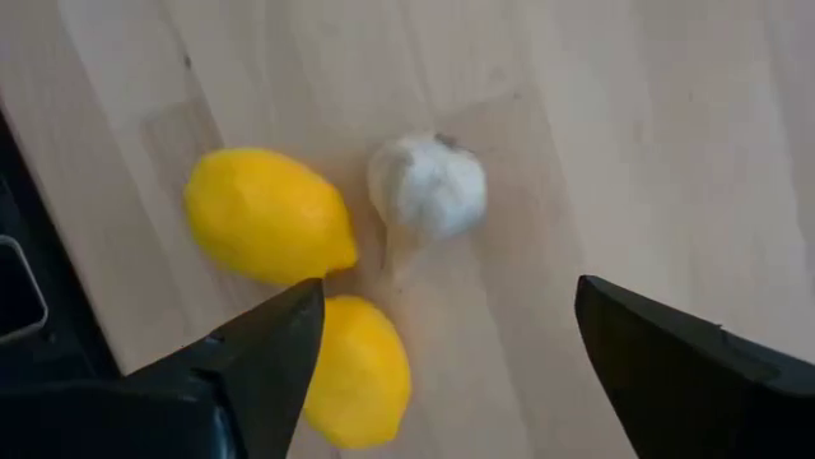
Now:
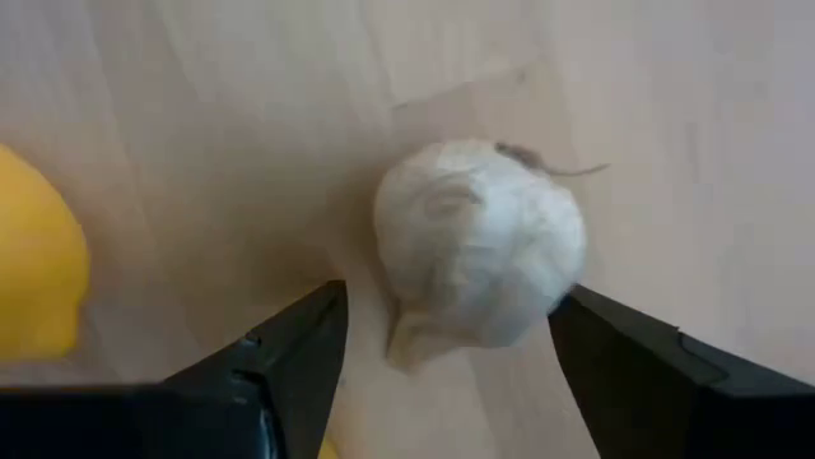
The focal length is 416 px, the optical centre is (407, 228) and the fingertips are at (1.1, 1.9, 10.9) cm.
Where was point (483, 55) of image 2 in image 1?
[491, 78]
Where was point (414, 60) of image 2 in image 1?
[447, 84]
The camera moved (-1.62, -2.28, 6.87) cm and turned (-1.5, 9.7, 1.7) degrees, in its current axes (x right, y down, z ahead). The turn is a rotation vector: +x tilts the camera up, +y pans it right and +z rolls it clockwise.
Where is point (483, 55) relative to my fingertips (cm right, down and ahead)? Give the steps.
Same point in image 1: (491, 78)
Lens distortion: small
Corrected for the turn = (491, 78) rotated by (1.5, -9.7, -1.7) degrees = (415, 67)
Parallax in x = 415 - 483 = -68 px
Pixels from centre = 415 - 407 = 8 px
Depth = (focal length × move right - pixels from centre × move ahead) / parallax = (416 × (-1.62) - 8 × 6.87) / (-68) = (-673.92 - 54.96) / (-68) = -728.88 / (-68) = 10.7 cm
Right of the camera = (x - centre x) × depth / focal length = (483 - 407) × 10.7 / 416 = 2.0 cm
Down from the camera = (y - centre y) × depth / focal length = (55 - 228) × 10.7 / 416 = -4.4 cm
From the fingertips = (right, down, depth) - fingertips = (2.0, -4.4, 10.7) - (1.1, 1.9, 10.9) = (0.9, -6.3, -0.2) cm
Would closing now pinch that exact spot? no
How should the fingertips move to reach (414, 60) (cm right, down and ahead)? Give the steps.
Same point in image 1: (447, 84)
Lens distortion: small
Corrected for the turn = (447, 84) rotated by (1.5, -9.7, -1.7) degrees = (372, 72)
Parallax in x = 372 - 414 = -42 px
Pixels from centre = 372 - 407 = -35 px
Depth = (focal length × move right - pixels from centre × move ahead) / parallax = (416 × (-1.62) - (-35) × 6.87) / (-42) = (-673.92 - (-240.45)) / (-42) = -433.47 / (-42) = 10.3 cm
Right of the camera = (x - centre x) × depth / focal length = (414 - 407) × 10.3 / 416 = 0.2 cm
Down from the camera = (y - centre y) × depth / focal length = (60 - 228) × 10.3 / 416 = -4.2 cm
From the fingertips = (right, down, depth) - fingertips = (0.2, -4.2, 10.3) - (1.1, 1.9, 10.9) = (-0.9, -6.1, -0.6) cm
Would closing now pinch that exact spot? no
